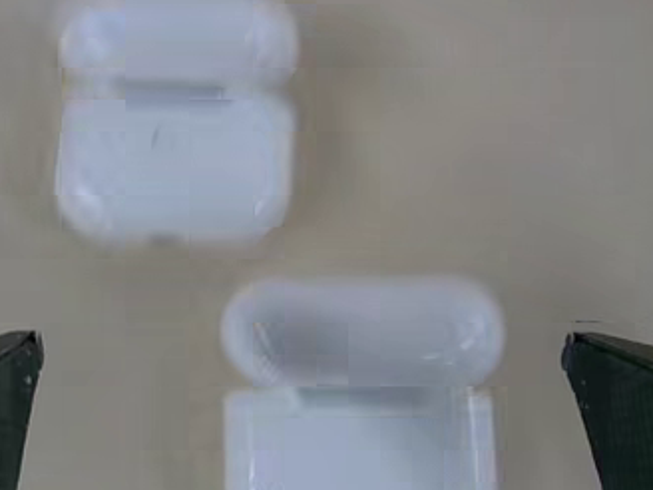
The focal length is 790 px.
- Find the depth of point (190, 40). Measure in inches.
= 7
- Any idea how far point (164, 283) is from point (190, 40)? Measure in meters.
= 0.05
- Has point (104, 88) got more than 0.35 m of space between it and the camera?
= no
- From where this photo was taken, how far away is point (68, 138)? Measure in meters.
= 0.17
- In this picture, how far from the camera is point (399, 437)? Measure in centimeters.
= 15
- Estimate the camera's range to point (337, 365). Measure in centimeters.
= 16
